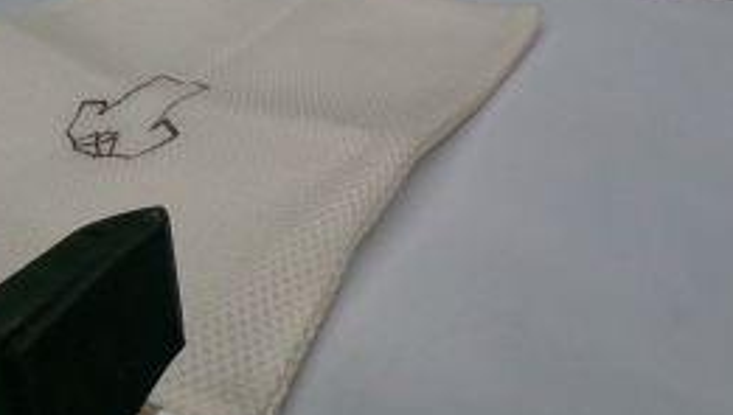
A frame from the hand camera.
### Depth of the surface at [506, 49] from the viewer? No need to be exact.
Somewhere near 32 centimeters.

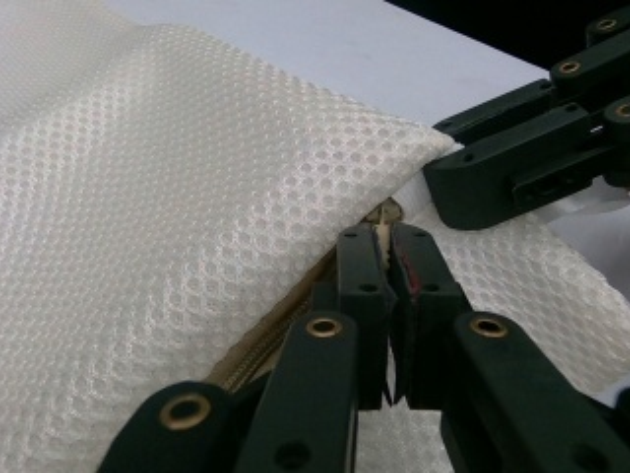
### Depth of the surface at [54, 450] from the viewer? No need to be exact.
Somewhere near 9 centimeters.

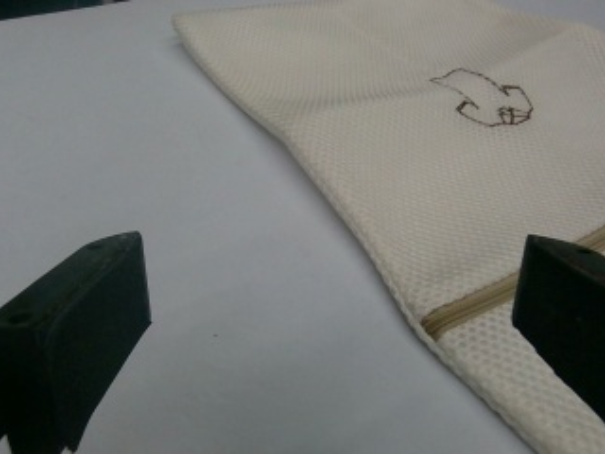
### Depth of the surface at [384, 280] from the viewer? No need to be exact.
Somewhere near 19 centimeters.

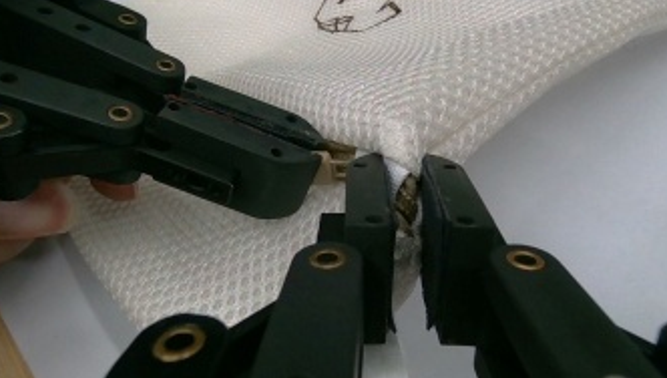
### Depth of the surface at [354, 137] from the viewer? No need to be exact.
Somewhere near 12 centimeters.

